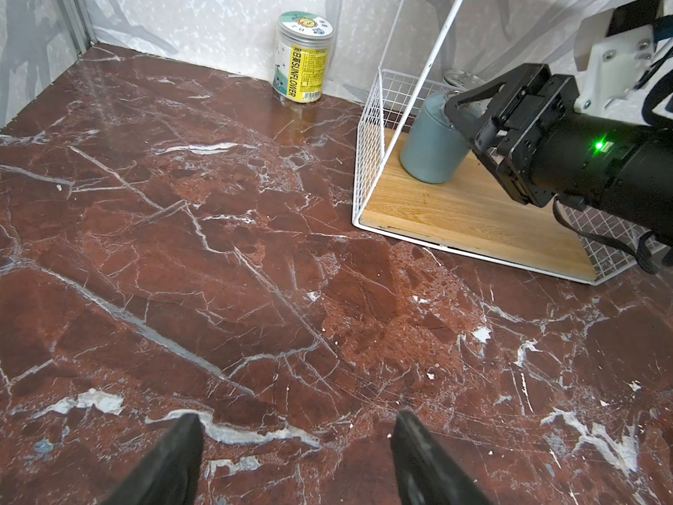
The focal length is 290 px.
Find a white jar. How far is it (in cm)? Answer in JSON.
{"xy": [305, 31], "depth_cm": 39.7}
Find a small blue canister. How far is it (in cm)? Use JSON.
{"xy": [436, 148], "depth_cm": 35.7}
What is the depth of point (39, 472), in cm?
18.5
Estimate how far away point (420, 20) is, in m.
0.437
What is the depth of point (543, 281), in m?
0.345
